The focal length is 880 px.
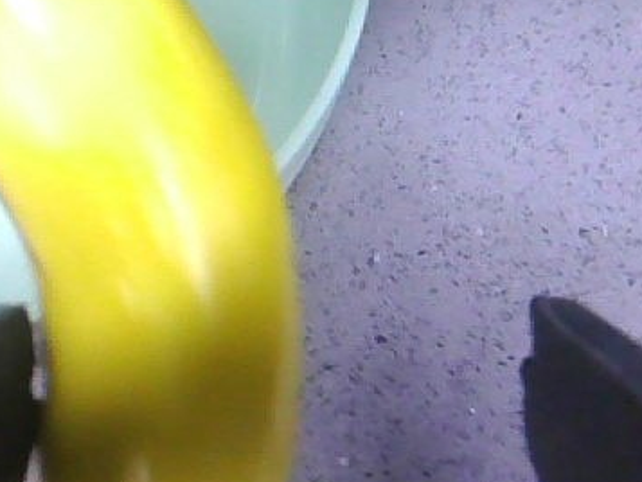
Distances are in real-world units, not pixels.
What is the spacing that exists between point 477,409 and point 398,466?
2.9cm

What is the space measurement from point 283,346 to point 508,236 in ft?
0.65

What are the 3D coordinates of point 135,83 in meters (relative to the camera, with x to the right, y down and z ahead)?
(-0.021, -0.018, 0.100)

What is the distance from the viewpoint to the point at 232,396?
0.332 feet

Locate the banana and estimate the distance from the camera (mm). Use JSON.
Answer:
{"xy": [151, 265], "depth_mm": 96}

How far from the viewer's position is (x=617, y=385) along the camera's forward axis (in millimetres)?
93

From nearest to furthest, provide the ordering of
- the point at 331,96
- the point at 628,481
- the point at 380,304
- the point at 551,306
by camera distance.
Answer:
the point at 628,481 → the point at 551,306 → the point at 331,96 → the point at 380,304

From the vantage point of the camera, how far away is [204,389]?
0.10m

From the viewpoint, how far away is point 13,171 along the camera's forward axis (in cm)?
9.6

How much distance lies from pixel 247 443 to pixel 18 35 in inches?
2.10

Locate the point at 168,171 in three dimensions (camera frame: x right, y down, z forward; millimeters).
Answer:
(-16, -7, 95)

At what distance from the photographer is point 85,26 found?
99 millimetres

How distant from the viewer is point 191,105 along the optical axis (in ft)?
0.33

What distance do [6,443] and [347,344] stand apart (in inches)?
7.12

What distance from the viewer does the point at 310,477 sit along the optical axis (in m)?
0.26

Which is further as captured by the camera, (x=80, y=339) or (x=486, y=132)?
(x=486, y=132)

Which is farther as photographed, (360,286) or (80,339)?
(360,286)

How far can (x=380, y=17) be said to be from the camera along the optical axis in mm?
321
